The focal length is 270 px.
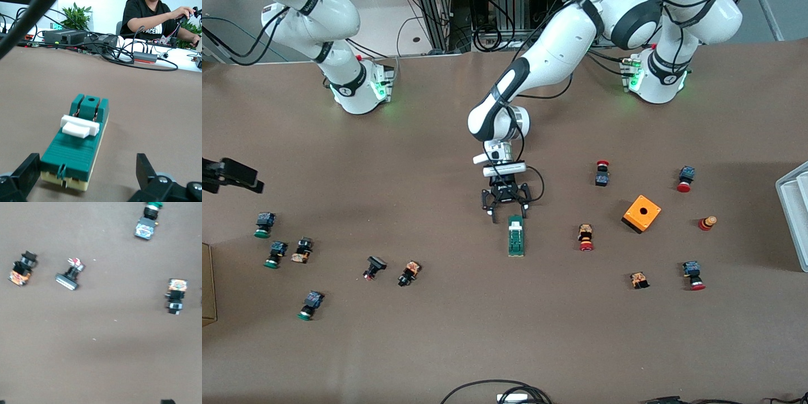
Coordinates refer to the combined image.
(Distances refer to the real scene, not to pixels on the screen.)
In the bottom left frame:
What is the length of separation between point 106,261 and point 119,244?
45 millimetres

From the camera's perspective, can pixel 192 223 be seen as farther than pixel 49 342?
No

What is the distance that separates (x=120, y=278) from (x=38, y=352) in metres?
0.267

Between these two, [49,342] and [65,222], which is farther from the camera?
[49,342]

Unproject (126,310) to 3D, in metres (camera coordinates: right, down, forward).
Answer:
(0.059, 0.018, 0.608)

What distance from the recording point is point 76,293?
0.610 metres

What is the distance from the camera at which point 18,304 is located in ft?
2.053

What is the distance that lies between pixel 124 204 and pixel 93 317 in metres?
0.259

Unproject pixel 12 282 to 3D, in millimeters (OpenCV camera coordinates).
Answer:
(-207, -49, 619)

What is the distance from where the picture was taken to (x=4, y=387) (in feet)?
2.169

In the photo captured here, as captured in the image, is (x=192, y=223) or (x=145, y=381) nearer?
(x=192, y=223)

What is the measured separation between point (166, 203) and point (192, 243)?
0.336 feet

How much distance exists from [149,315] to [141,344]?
7.3cm

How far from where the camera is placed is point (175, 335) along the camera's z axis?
607 mm

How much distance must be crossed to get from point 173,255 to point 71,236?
23.0cm

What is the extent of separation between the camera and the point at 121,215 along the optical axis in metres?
0.579

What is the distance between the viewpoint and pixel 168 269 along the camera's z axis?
587mm

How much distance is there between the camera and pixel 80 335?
625 millimetres

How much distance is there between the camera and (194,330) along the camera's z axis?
1.974ft

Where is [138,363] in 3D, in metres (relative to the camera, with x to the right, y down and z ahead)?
(0.088, 0.144, 0.623)

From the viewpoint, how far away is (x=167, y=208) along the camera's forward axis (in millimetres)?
570
